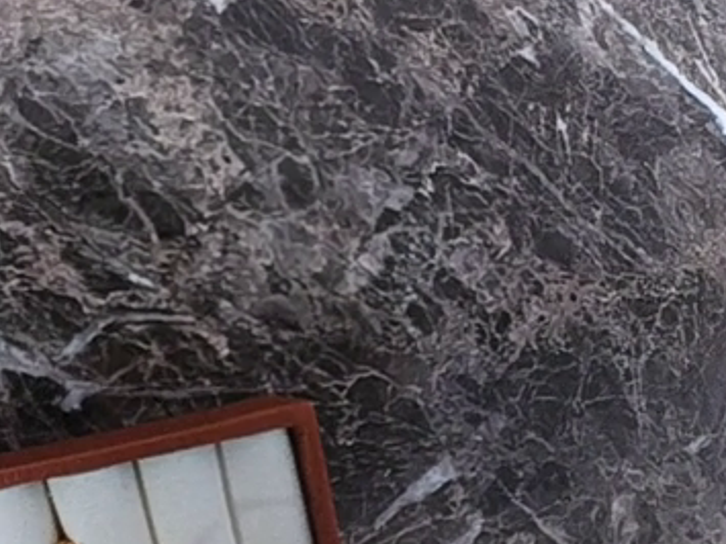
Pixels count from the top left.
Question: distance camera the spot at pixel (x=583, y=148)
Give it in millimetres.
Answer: 185 mm

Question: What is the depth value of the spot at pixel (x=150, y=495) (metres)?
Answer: 0.104 m

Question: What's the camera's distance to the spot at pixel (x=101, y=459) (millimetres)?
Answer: 101 mm

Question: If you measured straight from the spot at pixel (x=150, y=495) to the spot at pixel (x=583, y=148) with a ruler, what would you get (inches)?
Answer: 5.6 in

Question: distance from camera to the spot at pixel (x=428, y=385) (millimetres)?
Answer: 153 mm

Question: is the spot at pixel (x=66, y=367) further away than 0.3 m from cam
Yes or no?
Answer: no

